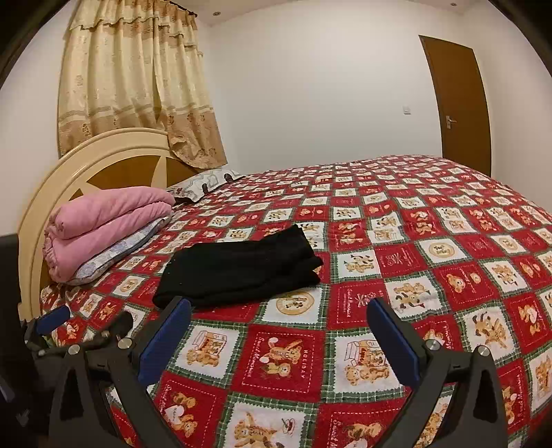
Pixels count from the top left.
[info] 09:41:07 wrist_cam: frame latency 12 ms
Q: What's the depth of the spot at pixel column 346, row 365 in this frame? Roughly is fine.
A: 7 inches
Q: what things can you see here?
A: there's a bed with a red and white teddy bear cover, a folded black cloth, a folded pink blanket, pillows, a curtain, a brown door and parts of a black gripper.
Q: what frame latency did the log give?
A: the log gave a frame latency of 12 ms.
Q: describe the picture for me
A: it's a bedroom seen past a black robot gripper, with a folded black cloth lying on a bed covered in a red and white teddy bear patchwork print, and a curtain and a brown door behind.
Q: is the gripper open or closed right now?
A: the gripper is open, with its fingers spread well apart.
